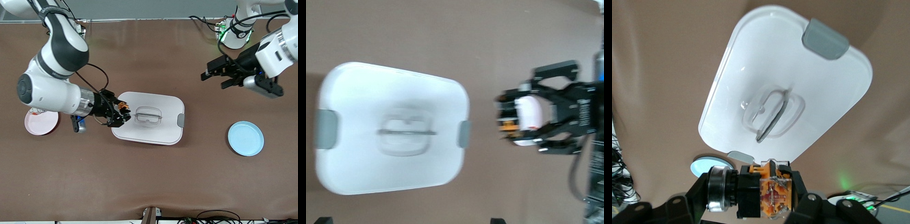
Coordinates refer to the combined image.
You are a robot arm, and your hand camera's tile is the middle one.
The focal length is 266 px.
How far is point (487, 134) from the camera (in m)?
0.892
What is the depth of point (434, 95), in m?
0.558
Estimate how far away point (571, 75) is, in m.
0.377
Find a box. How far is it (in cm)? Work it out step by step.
Position in the image: (357, 157)
Edges: (386, 191), (398, 68)
Size in the image = √((398 − 386)² + (191 − 68)²) = 124 px
Real size ≈ 23.9 cm
Distance = focal length × real size ÷ size in the image = 266 × 23.9 ÷ 124 = 51.3 cm
